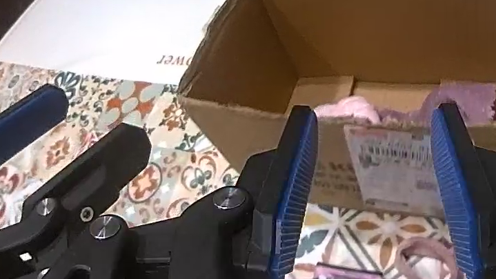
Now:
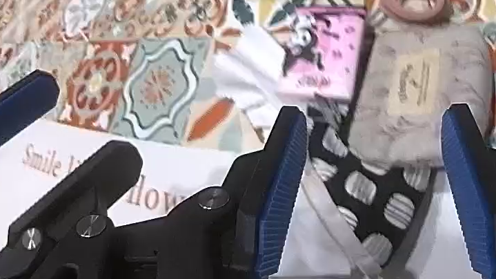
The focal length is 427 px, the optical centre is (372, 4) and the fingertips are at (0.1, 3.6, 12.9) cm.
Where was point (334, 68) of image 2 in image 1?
out of view
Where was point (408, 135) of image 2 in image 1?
out of view
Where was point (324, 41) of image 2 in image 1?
out of view
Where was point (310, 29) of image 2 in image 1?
out of view
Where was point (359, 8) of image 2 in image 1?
[376, 274]
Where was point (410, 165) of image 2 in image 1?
out of view
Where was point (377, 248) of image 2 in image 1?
out of view
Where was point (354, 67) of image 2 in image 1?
out of view
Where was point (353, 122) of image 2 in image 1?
out of view
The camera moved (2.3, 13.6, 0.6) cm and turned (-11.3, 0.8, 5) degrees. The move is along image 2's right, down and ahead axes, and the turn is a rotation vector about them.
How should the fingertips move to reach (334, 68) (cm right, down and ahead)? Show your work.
Match in image 1: out of view, so can't triangulate
Estimated depth ≈ 26.1 cm
Right of the camera = (x - centre x) · depth / focal length = (334 - 372) · 26.1 / 427 = -2.3 cm
Down from the camera = (y - centre y) · depth / focal length = (68 - 4) · 26.1 / 427 = 3.9 cm
From the fingertips = (right, down, depth) - fingertips = (-2.3, 3.9, 26.1) - (0.1, 3.6, 12.9) = (-2.4, 0.3, 13.2) cm
Would the fingertips close on that exact spot? no
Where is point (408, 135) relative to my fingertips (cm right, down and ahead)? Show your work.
Match in image 1: out of view, so can't triangulate
Estimated depth ≈ 21.4 cm
Right of the camera ≈ 1.8 cm
Down from the camera ≈ 6.8 cm
From the fingertips = (right, down, depth) - fingertips = (1.8, 6.8, 21.4) - (0.1, 3.6, 12.9) = (1.7, 3.2, 8.5) cm
Would the fingertips close on that exact spot? no
